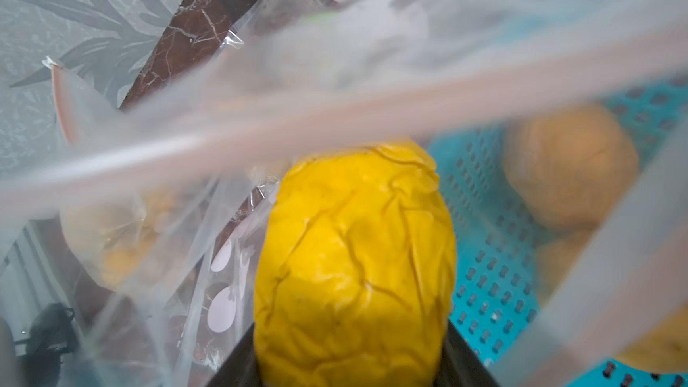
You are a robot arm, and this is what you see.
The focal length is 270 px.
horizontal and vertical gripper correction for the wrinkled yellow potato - right by 0.1 centimeters / up by 3.9 centimeters
